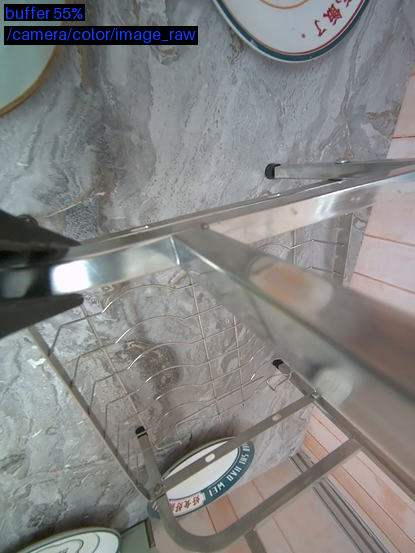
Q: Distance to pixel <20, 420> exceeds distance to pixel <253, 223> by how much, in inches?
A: Estimated 6.2 inches.
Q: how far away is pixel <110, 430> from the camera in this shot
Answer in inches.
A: I'd say 12.3 inches.
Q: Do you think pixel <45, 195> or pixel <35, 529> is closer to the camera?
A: I'd say pixel <45, 195>.
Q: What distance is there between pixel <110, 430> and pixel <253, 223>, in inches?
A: Somewhere around 13.6 inches.
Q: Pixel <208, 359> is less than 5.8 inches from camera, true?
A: No.
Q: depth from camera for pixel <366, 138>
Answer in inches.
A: It's roughly 11.7 inches from the lens.
